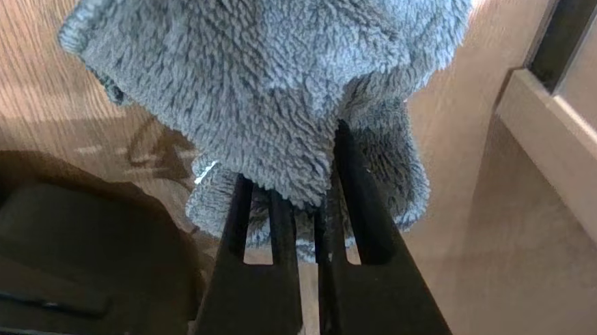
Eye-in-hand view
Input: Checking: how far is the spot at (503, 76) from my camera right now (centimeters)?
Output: Approximately 50.7 cm.
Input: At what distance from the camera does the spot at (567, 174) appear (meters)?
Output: 0.426 m or so.
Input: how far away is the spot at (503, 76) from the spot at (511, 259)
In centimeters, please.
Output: Estimated: 38.5 cm.
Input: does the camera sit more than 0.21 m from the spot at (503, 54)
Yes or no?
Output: Yes.
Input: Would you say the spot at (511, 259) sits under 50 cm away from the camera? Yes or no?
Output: No.
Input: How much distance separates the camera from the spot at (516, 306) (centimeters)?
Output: The camera is 89.0 cm from the spot at (516, 306).
